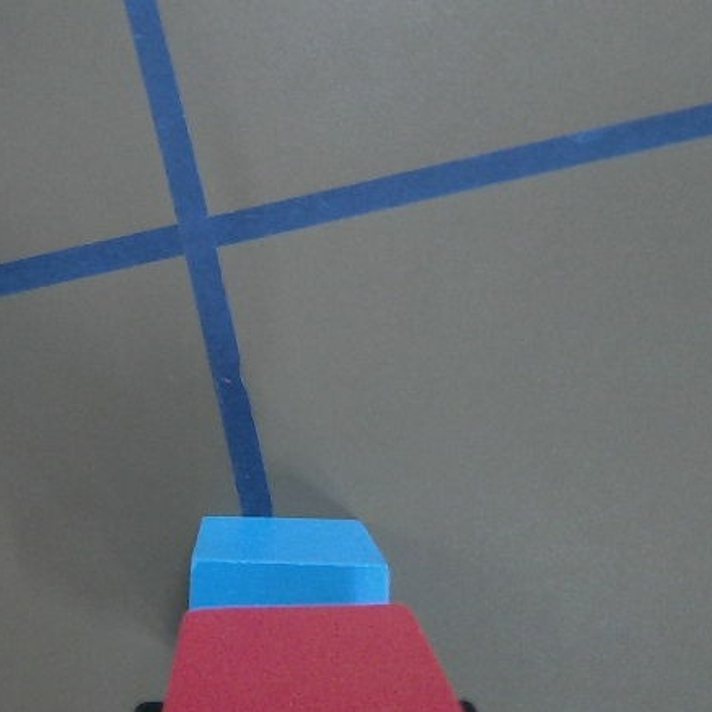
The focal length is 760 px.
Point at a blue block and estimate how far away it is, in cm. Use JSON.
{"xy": [289, 564], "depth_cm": 19.0}
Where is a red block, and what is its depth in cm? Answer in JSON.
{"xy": [308, 659], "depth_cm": 14.5}
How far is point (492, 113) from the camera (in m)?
0.239
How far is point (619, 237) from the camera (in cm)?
23.8
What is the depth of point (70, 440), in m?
0.240
